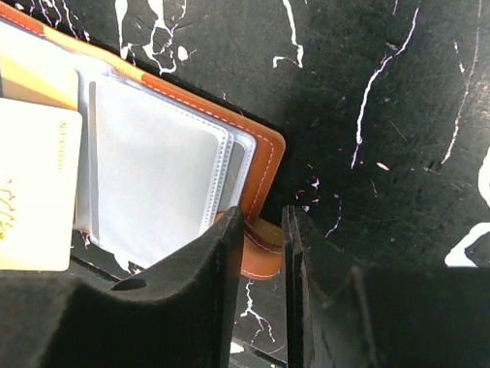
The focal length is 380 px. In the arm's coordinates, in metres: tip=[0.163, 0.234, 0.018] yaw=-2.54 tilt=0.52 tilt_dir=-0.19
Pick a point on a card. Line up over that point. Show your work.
Card: pixel (25, 142)
Where the gripper would land: (262, 213)
Offset right in the image ≈ -0.092 m
Offset up in the image ≈ 0.023 m
Image right, in the arm's axes = (cos(yaw), sin(yaw)) = (cos(-2.54), sin(-2.54)) = (-0.824, -0.566)
Image up, in the arm's axes = (-sin(yaw), cos(yaw)) = (0.566, -0.824)
Move = offset right · image right + offset up · image up = -0.092 · (-0.824, -0.566) + 0.023 · (0.566, -0.824) = (0.089, 0.033) m
New position = tip + move = (0.163, 0.234) + (0.089, 0.033) = (0.252, 0.267) m
Length of the move = √(0.089² + 0.033²) = 0.095 m
Lined up to begin with (within 0.02 m)? 0.095 ≥ 0.02, so no
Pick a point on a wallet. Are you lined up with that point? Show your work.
Wallet: pixel (169, 157)
Where the gripper would land: (262, 213)
Offset right in the image ≈ -0.035 m
Offset up in the image ≈ 0.022 m
Image right, in the arm's axes = (cos(yaw), sin(yaw)) = (cos(-2.54), sin(-2.54)) = (-0.824, -0.566)
Image up, in the arm's axes = (-sin(yaw), cos(yaw)) = (0.566, -0.824)
Move = offset right · image right + offset up · image up = -0.035 · (-0.824, -0.566) + 0.022 · (0.566, -0.824) = (0.041, 0.002) m
New position = tip + move = (0.163, 0.234) + (0.041, 0.002) = (0.204, 0.236) m
Length of the move = √(0.041² + 0.002²) = 0.041 m
Lined up (within 0.02 m)? 0.041 ≥ 0.02, so no
